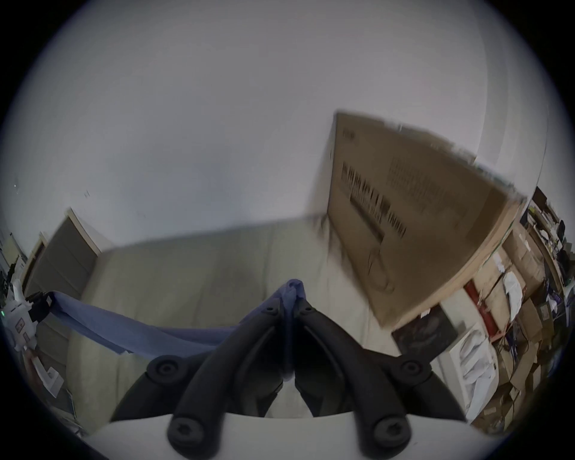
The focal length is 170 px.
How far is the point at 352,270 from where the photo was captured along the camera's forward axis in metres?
0.548

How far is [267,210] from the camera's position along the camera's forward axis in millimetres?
756

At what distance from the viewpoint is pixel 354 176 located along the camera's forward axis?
49.8 centimetres

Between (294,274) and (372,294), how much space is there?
257 millimetres

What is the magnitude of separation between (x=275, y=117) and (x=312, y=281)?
561 millimetres

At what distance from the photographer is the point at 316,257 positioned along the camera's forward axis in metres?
0.595

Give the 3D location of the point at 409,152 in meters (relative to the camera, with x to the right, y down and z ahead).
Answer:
(0.240, -0.152, 0.255)

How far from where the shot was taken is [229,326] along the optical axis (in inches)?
16.33

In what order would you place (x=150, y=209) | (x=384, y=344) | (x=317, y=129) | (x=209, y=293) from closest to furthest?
(x=384, y=344)
(x=209, y=293)
(x=317, y=129)
(x=150, y=209)

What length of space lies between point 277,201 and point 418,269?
1.953 ft

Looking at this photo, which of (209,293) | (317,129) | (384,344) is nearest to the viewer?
(384,344)

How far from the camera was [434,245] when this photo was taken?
0.763 feet

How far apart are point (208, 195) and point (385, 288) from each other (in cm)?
71.5

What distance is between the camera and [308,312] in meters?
0.085

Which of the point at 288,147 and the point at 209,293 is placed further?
the point at 288,147

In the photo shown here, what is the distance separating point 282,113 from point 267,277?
0.555 meters

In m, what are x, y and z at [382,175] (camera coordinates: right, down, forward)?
(0.231, -0.133, 0.358)

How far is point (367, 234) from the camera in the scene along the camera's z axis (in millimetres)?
470

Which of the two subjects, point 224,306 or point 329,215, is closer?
point 224,306

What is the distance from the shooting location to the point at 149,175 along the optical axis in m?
0.519

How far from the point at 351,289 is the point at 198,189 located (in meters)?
0.682

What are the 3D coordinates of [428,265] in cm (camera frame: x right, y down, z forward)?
(26.9, 6.8, 24.7)

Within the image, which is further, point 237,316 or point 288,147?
point 288,147
